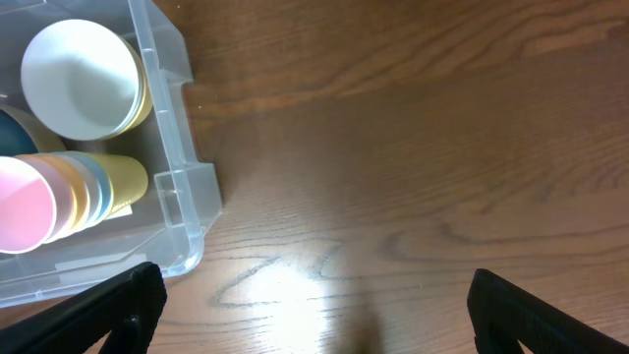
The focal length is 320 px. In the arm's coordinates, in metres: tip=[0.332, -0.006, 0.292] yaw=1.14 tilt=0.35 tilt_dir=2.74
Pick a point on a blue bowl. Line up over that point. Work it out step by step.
Blue bowl: pixel (16, 142)
Going straight down, the gripper lands at: (315, 185)
Offset right in the image: about -0.295 m
Offset up in the image: about 0.050 m
Image right, in the arm's axes = (cos(yaw), sin(yaw)) = (cos(1.14), sin(1.14)) = (0.418, 0.909)
Image up, in the arm's axes = (-sin(yaw), cos(yaw)) = (-0.909, 0.418)
Move = offset right * image right + offset up * image up = -0.295 * (0.418, 0.909) + 0.050 * (-0.909, 0.418) = (-0.169, -0.247) m
New position = tip + move = (0.332, -0.006) + (-0.169, -0.247) = (0.163, -0.253) m
Length of the move = sqrt((-0.169)^2 + (-0.247)^2) = 0.299 m
Lined up already (within 0.02 m)? 0.299 >= 0.02, so no
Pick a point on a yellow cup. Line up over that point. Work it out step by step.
Yellow cup: pixel (123, 167)
Going straight down, the gripper lands at: (315, 185)
Offset right in the image: about -0.209 m
Offset up in the image: about 0.024 m
Image right, in the arm's axes = (cos(yaw), sin(yaw)) = (cos(1.14), sin(1.14)) = (0.418, 0.909)
Image up, in the arm's axes = (-sin(yaw), cos(yaw)) = (-0.909, 0.418)
Move = offset right * image right + offset up * image up = -0.209 * (0.418, 0.909) + 0.024 * (-0.909, 0.418) = (-0.109, -0.180) m
New position = tip + move = (0.332, -0.006) + (-0.109, -0.180) = (0.223, -0.186) m
Length of the move = sqrt((-0.109)^2 + (-0.180)^2) = 0.210 m
Lined up already (within 0.02 m)? 0.210 >= 0.02, so no
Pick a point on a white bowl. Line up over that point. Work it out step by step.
White bowl: pixel (82, 78)
Going straight down, the gripper lands at: (315, 185)
Offset right in the image: about -0.252 m
Offset up in the image: about 0.121 m
Image right, in the arm's axes = (cos(yaw), sin(yaw)) = (cos(1.14), sin(1.14)) = (0.418, 0.909)
Image up, in the arm's axes = (-sin(yaw), cos(yaw)) = (-0.909, 0.418)
Move = offset right * image right + offset up * image up = -0.252 * (0.418, 0.909) + 0.121 * (-0.909, 0.418) = (-0.215, -0.178) m
New position = tip + move = (0.332, -0.006) + (-0.215, -0.178) = (0.117, -0.184) m
Length of the move = sqrt((-0.215)^2 + (-0.178)^2) = 0.279 m
Lined up already (within 0.02 m)? 0.279 >= 0.02, so no
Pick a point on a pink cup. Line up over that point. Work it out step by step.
Pink cup: pixel (27, 197)
Going straight down, the gripper lands at: (315, 185)
Offset right in the image: about -0.220 m
Offset up in the image: about 0.007 m, after correcting for the viewing angle (in raw pixels, the point is below the landing spot)
Image right, in the arm's axes = (cos(yaw), sin(yaw)) = (cos(1.14), sin(1.14)) = (0.418, 0.909)
Image up, in the arm's axes = (-sin(yaw), cos(yaw)) = (-0.909, 0.418)
Move = offset right * image right + offset up * image up = -0.220 * (0.418, 0.909) + 0.007 * (-0.909, 0.418) = (-0.098, -0.197) m
New position = tip + move = (0.332, -0.006) + (-0.098, -0.197) = (0.234, -0.203) m
Length of the move = sqrt((-0.098)^2 + (-0.197)^2) = 0.220 m
Lined up already (within 0.02 m)? 0.220 >= 0.02, so no
